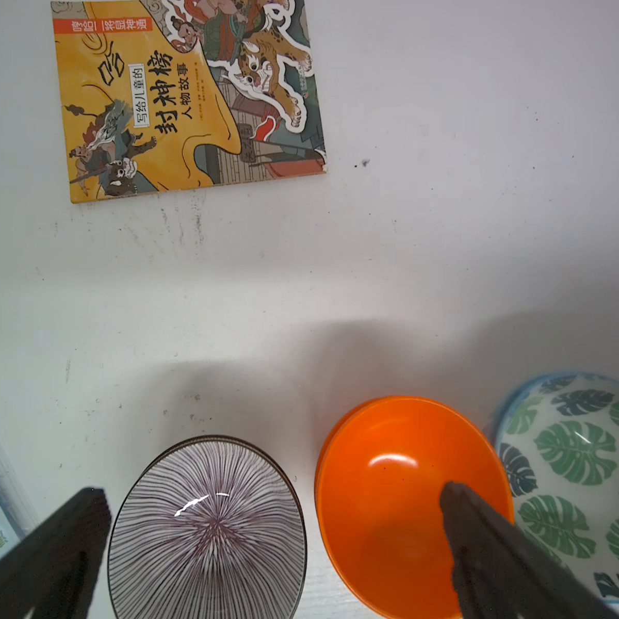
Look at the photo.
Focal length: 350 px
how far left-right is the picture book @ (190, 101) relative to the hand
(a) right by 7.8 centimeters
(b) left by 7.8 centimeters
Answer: b
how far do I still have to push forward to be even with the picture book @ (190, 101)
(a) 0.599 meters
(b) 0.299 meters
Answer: b
